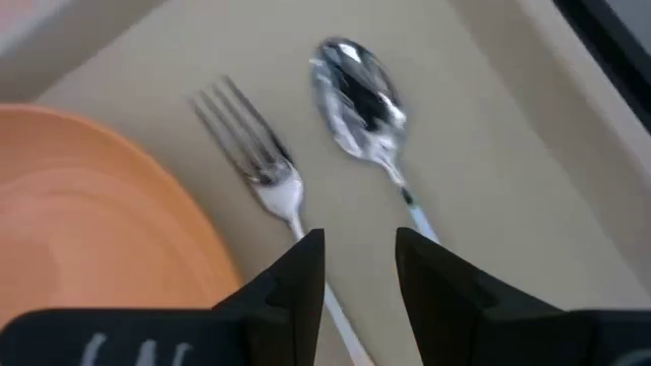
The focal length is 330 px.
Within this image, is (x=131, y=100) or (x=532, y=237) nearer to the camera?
(x=532, y=237)

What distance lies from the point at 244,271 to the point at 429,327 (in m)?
0.10

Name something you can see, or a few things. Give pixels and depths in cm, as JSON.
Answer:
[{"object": "fork", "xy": [249, 153], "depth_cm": 15.2}, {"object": "spoon", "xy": [358, 97], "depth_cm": 13.8}]

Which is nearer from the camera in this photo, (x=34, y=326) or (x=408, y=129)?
(x=34, y=326)

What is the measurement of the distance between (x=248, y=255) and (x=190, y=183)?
0.147 feet

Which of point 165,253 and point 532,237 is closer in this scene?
point 532,237

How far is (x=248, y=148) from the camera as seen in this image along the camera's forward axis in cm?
15.2

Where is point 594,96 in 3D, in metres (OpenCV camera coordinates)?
(0.096, -0.032, 0.117)

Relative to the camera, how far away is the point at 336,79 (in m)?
0.14

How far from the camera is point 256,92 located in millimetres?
152

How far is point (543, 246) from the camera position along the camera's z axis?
128 millimetres

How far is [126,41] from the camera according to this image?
16.6 centimetres

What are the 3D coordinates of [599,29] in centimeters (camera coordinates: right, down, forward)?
(9.6, -5.5, 11.5)

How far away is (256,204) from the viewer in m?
0.15

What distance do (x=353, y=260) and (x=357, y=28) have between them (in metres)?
0.10

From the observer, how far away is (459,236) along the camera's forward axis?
0.440ft

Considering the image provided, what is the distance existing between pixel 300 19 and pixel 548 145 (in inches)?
4.63

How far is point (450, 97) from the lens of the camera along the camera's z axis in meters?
0.14
